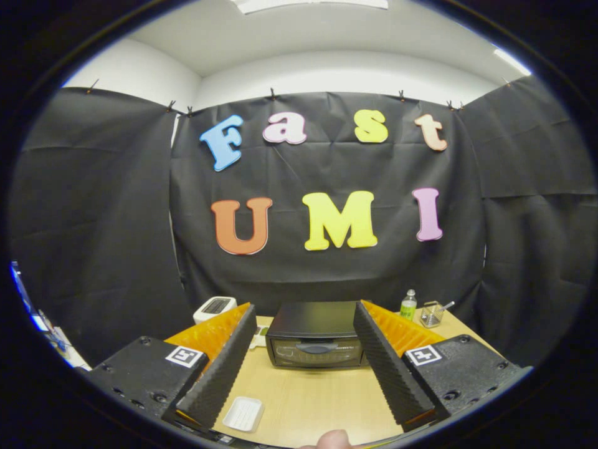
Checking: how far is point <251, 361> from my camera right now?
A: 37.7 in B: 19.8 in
B
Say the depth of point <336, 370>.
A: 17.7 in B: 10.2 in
A
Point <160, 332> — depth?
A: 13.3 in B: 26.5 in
B
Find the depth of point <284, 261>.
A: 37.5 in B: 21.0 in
A
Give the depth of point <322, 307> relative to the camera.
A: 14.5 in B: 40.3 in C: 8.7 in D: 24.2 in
D
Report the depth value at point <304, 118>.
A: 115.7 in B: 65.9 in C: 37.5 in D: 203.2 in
C
